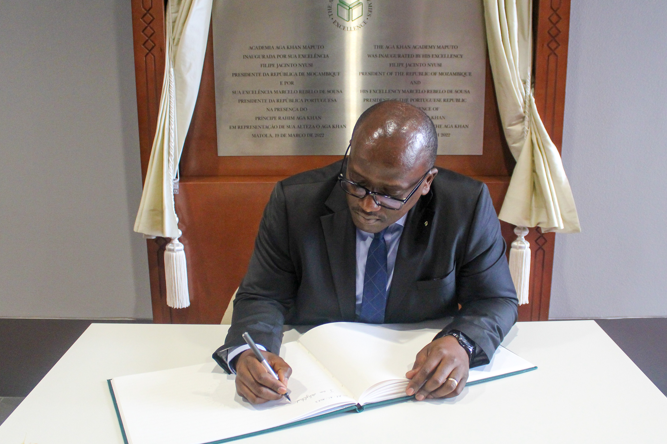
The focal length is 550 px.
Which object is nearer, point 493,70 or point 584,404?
point 584,404

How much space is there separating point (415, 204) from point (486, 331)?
15.8 inches

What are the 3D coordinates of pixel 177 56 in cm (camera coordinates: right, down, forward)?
(-63, -67, 228)

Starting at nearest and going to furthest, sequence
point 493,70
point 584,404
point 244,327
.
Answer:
point 584,404
point 244,327
point 493,70

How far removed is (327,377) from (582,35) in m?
2.06

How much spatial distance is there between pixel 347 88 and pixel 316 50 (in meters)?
0.21

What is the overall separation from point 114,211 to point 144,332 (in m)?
1.26

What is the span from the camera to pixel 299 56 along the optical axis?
2.39 metres

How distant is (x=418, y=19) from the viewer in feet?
7.74

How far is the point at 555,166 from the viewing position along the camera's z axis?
2.29 metres

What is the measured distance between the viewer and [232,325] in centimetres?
145

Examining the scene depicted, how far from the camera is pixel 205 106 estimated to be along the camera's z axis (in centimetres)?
244

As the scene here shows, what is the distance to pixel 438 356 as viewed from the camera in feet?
4.01

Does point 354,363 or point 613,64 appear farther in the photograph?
point 613,64

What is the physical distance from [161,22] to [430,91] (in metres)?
1.16

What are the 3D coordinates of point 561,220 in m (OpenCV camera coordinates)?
(0.97, -0.01, 2.31)

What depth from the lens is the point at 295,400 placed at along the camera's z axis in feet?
3.81

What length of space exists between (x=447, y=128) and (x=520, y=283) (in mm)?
757

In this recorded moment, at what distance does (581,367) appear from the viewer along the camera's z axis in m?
1.33

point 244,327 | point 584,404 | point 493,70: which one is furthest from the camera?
point 493,70

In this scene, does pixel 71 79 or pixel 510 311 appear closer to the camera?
pixel 510 311

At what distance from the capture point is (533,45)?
2312mm

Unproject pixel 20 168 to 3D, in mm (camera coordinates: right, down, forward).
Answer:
(-1457, -246, 2606)
